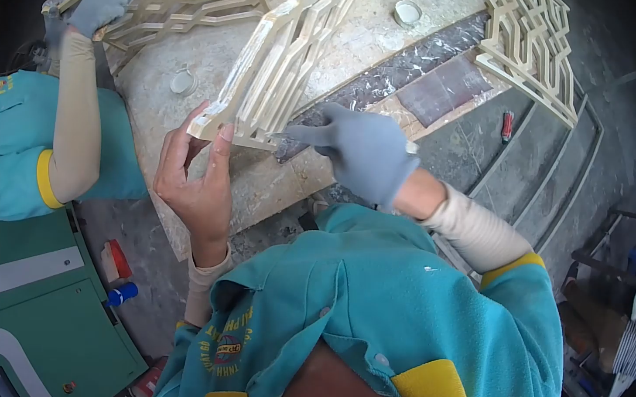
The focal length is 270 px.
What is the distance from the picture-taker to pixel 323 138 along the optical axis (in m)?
0.279

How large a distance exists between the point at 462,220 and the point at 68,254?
6.890ft

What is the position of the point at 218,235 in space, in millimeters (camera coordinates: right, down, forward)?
(-100, 38, 257)

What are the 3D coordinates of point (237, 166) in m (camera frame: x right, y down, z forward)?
(-0.175, -0.070, 0.564)

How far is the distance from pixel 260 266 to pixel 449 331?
195mm

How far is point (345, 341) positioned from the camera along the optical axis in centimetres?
17.4

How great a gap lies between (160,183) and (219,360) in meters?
0.172

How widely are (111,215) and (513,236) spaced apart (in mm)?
2172

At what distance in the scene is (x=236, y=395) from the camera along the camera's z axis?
13.7 centimetres

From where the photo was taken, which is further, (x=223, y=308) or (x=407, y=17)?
(x=407, y=17)

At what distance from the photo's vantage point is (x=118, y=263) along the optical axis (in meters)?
1.469

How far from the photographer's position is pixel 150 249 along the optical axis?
1558 millimetres

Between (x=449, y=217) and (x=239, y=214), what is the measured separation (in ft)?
1.380

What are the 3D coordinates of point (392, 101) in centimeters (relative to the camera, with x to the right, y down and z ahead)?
(15.4, -19.2, 50.1)

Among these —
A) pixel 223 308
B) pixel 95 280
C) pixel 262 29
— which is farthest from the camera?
pixel 95 280

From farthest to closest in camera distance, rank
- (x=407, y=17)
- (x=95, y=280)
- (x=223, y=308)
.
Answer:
1. (x=95, y=280)
2. (x=407, y=17)
3. (x=223, y=308)

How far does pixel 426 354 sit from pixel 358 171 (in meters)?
0.171

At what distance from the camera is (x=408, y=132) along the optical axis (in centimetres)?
48.7

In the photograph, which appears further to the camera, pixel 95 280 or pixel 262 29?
pixel 95 280

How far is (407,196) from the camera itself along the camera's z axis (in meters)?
0.245

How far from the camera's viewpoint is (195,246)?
0.890 ft

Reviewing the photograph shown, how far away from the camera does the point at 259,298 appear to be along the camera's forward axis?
0.234 m
